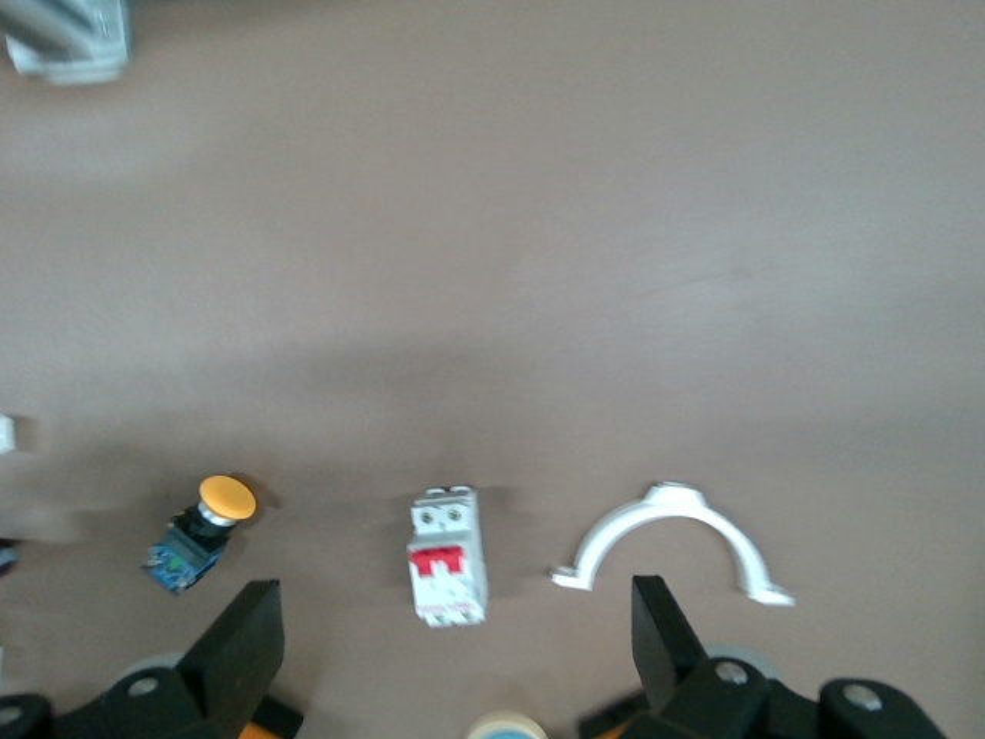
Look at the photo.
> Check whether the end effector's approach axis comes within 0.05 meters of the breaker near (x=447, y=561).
no
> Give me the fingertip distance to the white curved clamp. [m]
From the fingertips, the distance to the white curved clamp comes to 0.263 meters.
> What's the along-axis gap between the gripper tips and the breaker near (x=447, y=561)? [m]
The axial distance from the jaws to the breaker near (x=447, y=561) is 0.179 meters.
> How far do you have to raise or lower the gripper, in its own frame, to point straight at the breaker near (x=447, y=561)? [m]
The up/down offset of the breaker near (x=447, y=561) from the tool axis, in gripper coordinates, is 0.073 meters down.
